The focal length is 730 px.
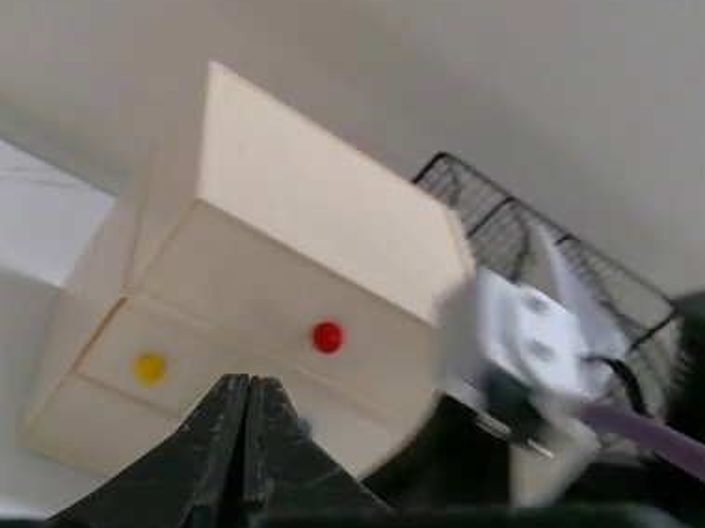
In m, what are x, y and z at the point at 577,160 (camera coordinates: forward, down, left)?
(0.805, -0.108, -0.235)

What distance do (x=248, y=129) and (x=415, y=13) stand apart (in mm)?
295

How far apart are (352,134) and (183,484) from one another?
68.6 cm

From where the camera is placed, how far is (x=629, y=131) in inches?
31.12

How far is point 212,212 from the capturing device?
36.9 cm

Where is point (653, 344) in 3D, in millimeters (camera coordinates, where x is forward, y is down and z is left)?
(942, 102, -372)

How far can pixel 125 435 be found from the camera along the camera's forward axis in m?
0.469

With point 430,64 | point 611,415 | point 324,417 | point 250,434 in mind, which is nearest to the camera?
point 250,434

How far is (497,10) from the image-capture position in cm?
69.3

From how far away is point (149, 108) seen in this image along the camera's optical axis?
70.5cm

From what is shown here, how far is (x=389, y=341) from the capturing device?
1.443 feet

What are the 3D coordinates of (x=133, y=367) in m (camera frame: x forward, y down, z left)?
(0.427, 0.062, 0.133)

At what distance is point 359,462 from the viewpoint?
1.681 feet

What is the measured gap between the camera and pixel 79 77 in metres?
0.675

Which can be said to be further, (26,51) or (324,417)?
(26,51)

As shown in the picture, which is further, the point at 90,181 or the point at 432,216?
the point at 90,181

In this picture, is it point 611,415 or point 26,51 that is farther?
point 26,51

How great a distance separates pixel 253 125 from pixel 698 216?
61.1cm

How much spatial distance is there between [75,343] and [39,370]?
3.31 inches

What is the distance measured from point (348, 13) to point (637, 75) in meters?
0.293

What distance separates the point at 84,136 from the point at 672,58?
578mm

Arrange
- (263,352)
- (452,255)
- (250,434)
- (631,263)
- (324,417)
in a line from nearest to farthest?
(250,434) < (263,352) < (324,417) < (452,255) < (631,263)

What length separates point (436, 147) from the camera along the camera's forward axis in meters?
0.774
